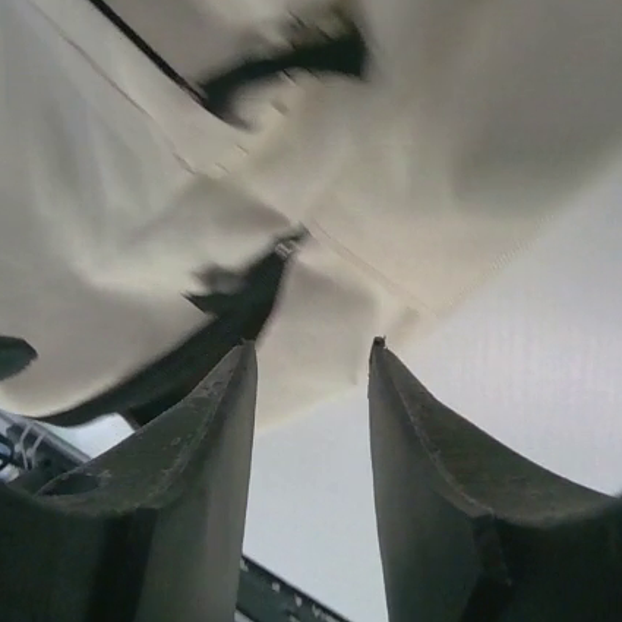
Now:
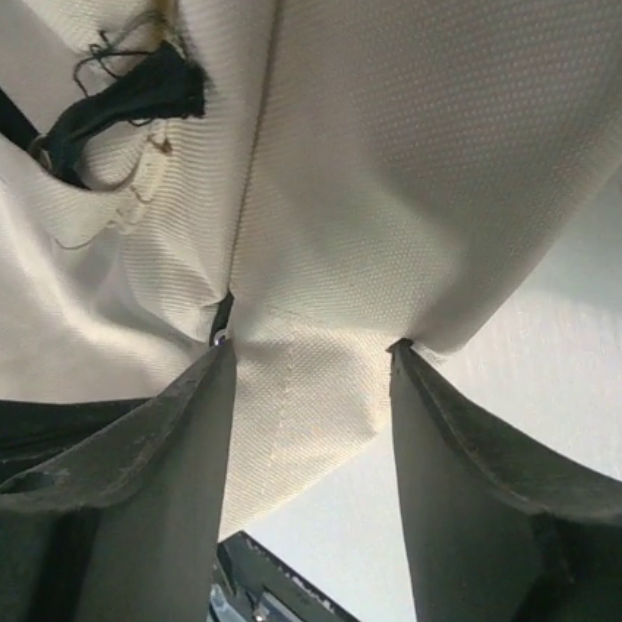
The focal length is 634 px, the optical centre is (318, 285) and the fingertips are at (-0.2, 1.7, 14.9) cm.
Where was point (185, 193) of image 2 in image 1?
[287, 148]
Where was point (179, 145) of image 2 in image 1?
[298, 108]
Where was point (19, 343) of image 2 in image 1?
[15, 283]
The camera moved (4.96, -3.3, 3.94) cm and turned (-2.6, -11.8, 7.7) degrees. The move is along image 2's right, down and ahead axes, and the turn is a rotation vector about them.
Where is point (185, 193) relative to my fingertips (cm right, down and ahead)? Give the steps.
Same point in image 1: (287, 148)
Lens distortion: small
With the camera's turn undone = (287, 148) rotated by (2.6, 11.8, -7.7) degrees = (398, 113)
Parallax in x = 398 - 185 = 213 px
Pixels from centre = 398 - 318 = 80 px
Depth = (focal length * move right - pixels from centre * move ahead) / parallax = (634 * 4.96 - 80 * 3.94) / 213 = (3144.64 - 315.2) / 213 = 2829.44 / 213 = 13.3 cm
Right of the camera = (x - centre x) * depth / focal length = (185 - 318) * 13.3 / 634 = -2.8 cm
Down from the camera = (y - centre y) * depth / focal length = (193 - 285) * 13.3 / 634 = -1.9 cm
From the fingertips = (right, down, depth) - fingertips = (-2.8, -1.9, 13.3) - (-0.2, 1.7, 14.9) = (-2.6, -3.6, -1.6) cm
Between the fingers? no
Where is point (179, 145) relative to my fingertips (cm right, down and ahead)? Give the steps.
Same point in image 1: (298, 108)
Lens distortion: small
With the camera's turn undone = (298, 108) rotated by (2.6, 11.8, -7.7) degrees = (404, 70)
Parallax in x = 404 - 179 = 225 px
Pixels from centre = 404 - 318 = 86 px
Depth = (focal length * move right - pixels from centre * move ahead) / parallax = (634 * 4.96 - 86 * 3.94) / 225 = (3144.64 - 338.84) / 225 = 2805.8 / 225 = 12.5 cm
Right of the camera = (x - centre x) * depth / focal length = (179 - 318) * 12.5 / 634 = -2.7 cm
Down from the camera = (y - centre y) * depth / focal length = (145 - 285) * 12.5 / 634 = -2.8 cm
From the fingertips = (right, down, depth) - fingertips = (-2.7, -2.8, 12.5) - (-0.2, 1.7, 14.9) = (-2.5, -4.5, -2.4) cm
Between the fingers? no
